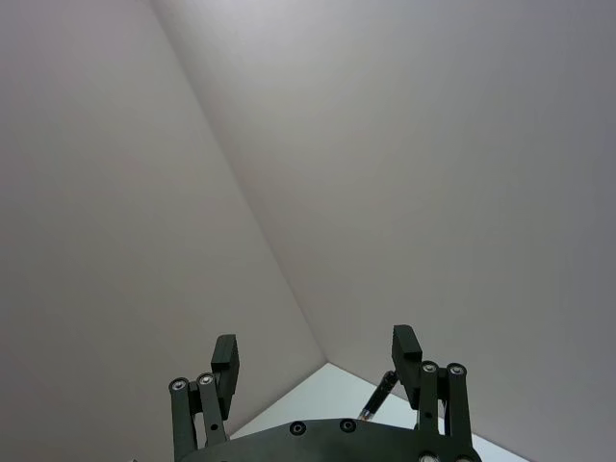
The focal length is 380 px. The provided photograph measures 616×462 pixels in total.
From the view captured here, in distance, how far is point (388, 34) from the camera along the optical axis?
362 mm

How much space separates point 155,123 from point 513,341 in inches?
32.67

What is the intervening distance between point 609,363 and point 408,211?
0.24 m

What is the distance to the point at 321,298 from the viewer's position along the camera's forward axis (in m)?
0.86

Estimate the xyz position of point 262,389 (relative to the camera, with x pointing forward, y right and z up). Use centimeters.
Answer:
(98.8, -11.2, -41.3)

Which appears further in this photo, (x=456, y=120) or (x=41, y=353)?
(x=41, y=353)

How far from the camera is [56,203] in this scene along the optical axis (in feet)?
2.57

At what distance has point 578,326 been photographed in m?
0.35

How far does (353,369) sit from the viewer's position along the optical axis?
0.91 m

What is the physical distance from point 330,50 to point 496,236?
0.28 metres

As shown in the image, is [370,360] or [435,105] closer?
[435,105]

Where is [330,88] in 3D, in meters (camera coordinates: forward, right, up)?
(0.481, 0.033, 0.182)

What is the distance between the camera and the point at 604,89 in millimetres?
244

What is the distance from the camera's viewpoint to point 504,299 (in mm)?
404

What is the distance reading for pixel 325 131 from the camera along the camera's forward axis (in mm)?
539

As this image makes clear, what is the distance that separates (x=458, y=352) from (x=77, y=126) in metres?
0.85

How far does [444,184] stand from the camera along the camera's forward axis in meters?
0.40

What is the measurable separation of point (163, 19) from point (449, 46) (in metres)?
0.76

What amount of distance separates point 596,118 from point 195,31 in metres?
0.71

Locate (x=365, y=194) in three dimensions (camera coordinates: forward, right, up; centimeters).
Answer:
(53.2, 8.4, 5.1)

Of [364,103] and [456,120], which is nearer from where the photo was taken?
[456,120]

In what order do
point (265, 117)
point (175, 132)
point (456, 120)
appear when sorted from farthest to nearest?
point (175, 132), point (265, 117), point (456, 120)

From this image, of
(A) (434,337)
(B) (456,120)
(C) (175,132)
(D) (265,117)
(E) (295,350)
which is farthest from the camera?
(E) (295,350)
